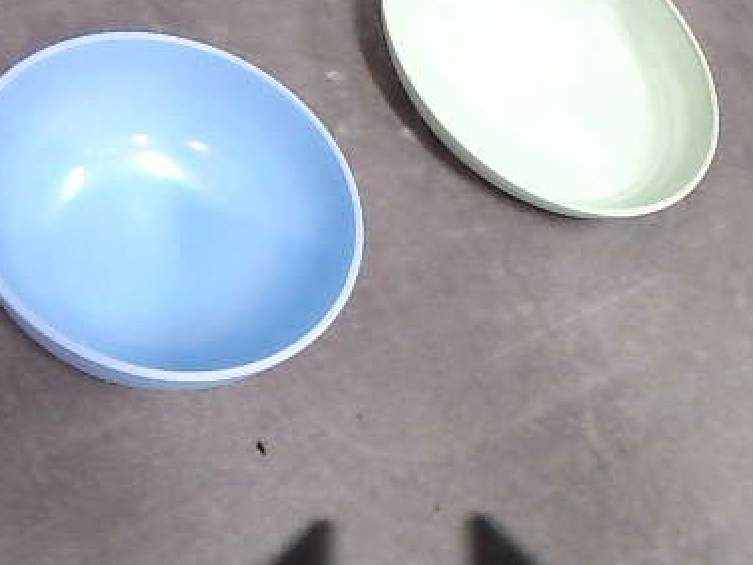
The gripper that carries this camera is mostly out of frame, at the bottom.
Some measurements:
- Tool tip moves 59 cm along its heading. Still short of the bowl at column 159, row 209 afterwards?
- No
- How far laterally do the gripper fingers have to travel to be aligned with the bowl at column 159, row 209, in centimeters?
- Left 9.6 cm
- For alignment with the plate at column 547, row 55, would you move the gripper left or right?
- Right
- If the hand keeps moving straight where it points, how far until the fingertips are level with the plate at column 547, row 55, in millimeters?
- 409 mm
